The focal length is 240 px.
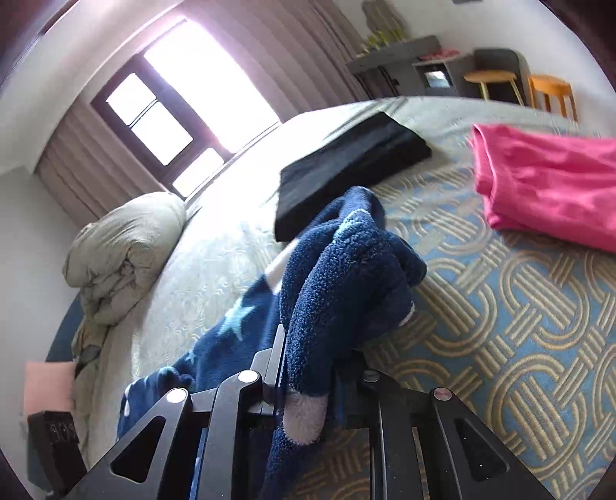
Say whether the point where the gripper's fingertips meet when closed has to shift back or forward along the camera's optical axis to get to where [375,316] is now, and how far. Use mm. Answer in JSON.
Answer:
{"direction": "back", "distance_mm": 39}

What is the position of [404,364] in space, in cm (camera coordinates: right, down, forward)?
(6.9, 6.9, 15.4)

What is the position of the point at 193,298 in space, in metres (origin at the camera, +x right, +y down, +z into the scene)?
(-0.253, 0.061, 0.473)

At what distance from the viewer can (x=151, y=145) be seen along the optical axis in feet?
5.425

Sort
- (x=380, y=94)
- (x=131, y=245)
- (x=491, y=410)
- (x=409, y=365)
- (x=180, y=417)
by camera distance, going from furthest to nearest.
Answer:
(x=380, y=94) > (x=131, y=245) > (x=409, y=365) > (x=491, y=410) > (x=180, y=417)

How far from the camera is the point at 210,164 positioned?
78.32 inches

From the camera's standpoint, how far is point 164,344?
440 mm

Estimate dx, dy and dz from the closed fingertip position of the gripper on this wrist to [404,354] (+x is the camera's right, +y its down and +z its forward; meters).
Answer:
(0.069, 0.026, 0.030)

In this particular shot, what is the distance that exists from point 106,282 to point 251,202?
735 millimetres

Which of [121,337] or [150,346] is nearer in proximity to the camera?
[150,346]

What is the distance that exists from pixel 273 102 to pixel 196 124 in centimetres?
73.6

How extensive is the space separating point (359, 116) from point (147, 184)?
1.934m

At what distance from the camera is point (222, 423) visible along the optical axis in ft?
0.177

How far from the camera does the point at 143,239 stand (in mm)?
704

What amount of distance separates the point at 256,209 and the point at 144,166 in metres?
2.025

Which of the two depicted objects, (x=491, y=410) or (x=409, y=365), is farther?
(x=409, y=365)

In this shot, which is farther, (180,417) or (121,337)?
(121,337)

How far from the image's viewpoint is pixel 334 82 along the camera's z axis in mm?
1703

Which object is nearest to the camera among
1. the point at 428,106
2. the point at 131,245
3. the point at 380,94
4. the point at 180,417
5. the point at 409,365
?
the point at 180,417

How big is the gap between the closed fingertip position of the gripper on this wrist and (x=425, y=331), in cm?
9.2

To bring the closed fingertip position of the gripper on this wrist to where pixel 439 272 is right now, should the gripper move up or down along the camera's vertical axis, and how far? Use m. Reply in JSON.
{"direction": "up", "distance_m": 0.034}

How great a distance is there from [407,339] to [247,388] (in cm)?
13.4

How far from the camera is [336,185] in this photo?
32.4 cm

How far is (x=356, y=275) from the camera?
0.274 ft

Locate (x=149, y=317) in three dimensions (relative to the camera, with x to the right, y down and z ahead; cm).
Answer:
(-49.2, 14.6, 59.9)

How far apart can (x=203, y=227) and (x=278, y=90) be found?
162.8cm

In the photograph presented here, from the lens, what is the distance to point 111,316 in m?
0.790
